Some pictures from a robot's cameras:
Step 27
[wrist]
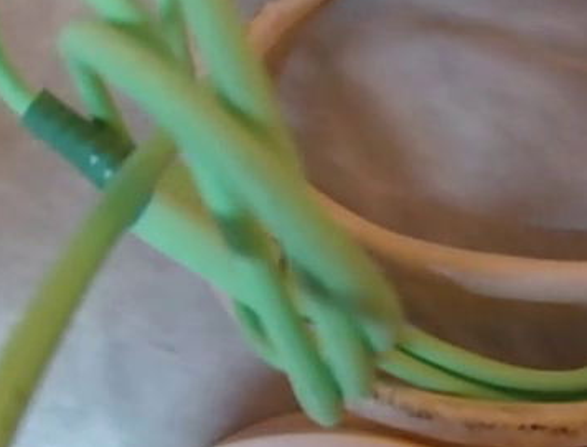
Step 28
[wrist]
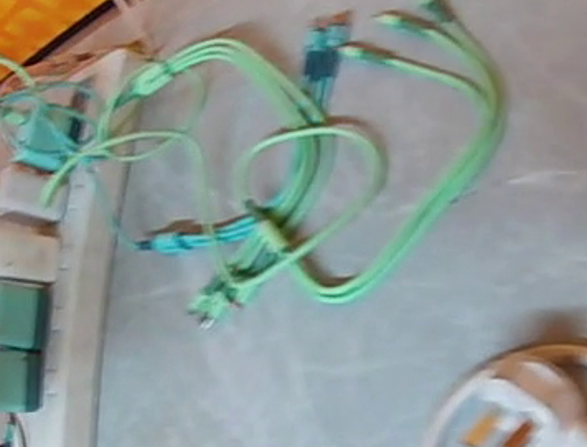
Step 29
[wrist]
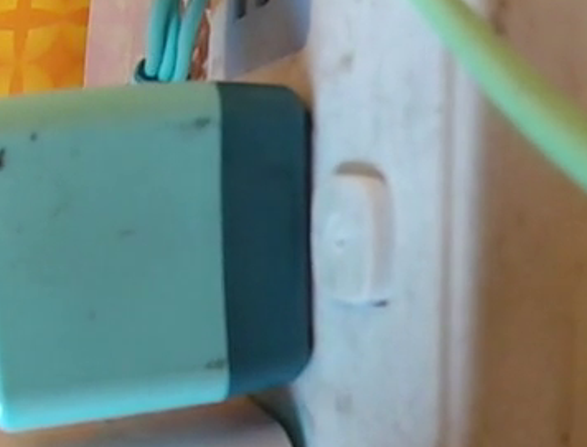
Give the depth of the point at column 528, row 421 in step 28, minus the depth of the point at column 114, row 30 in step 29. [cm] -16.1 cm
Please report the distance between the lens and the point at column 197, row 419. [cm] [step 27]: approximately 13.4 cm
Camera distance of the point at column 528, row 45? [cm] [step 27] approximately 12.8 cm
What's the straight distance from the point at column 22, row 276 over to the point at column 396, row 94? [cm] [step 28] approximately 27.2 cm
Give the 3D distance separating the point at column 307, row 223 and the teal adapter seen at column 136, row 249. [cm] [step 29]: approximately 2.3 cm
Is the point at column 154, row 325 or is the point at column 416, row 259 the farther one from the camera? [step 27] the point at column 154, row 325
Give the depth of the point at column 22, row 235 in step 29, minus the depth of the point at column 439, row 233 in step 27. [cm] -5.0 cm
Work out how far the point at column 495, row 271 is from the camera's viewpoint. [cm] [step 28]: approximately 28.0 cm
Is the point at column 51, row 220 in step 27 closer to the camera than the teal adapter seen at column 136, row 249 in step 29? no
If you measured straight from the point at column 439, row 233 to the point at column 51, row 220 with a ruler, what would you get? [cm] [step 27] approximately 8.4 cm
